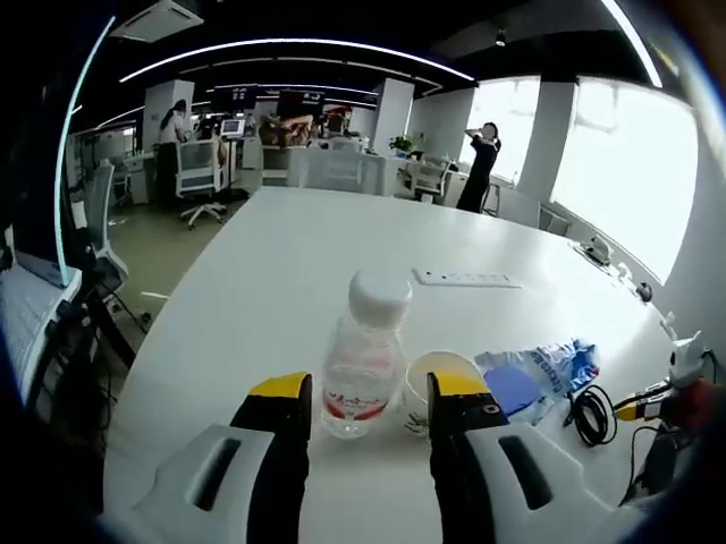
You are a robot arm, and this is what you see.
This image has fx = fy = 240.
**Question:** So how far away from us is the point at column 463, row 351 in this picture? Measure in cm.
**Answer:** 31.3 cm

**Question:** Quick one: depth of the point at column 320, row 210? Measure in cm.
**Answer:** 70.3 cm

**Question:** What's the straight distance from the point at column 281, row 388 over to the point at column 320, row 210? Measure in cm.
**Answer:** 66.9 cm

**Question:** Depth comparison between the point at column 256, row 351 and the point at column 192, row 239: which is farther?
**Answer:** the point at column 192, row 239

